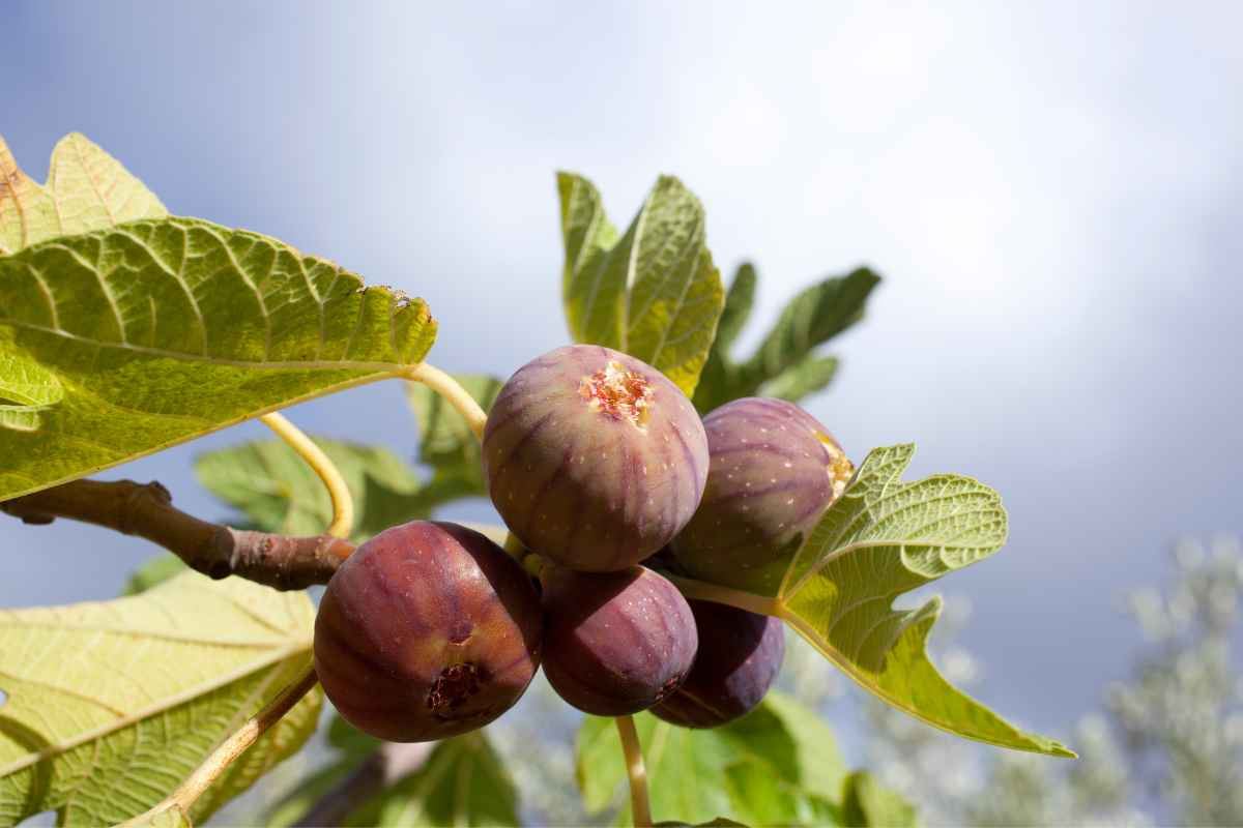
Query: Estimate the depth separation of the yellowing leaf at pixel [641, 277] relative to the fig cluster at pixel [595, 558]. Answer in centimetres. Reply in plain English.
Result: That's about 9.9 centimeters.
Query: Given the fig at pixel [427, 632] and the fig stem at pixel [319, 471], return the one closer to the camera. Reply in plain English.
Result: The fig sits closer.
Query: How far is pixel [80, 499] from where the picture was taken? Answer in centimetres. Reply in plain English.
Result: I'd estimate 37.9 centimeters.
Query: I need to know which of pixel [744, 611] and the ripe fig at pixel [593, 456] is farther from the camera. Reply in plain English.
Result: I'd go with pixel [744, 611].
Query: Say the depth of pixel [230, 266]. Answer in centimetres. Reply in plain English.
Result: It's 32.2 centimeters away.
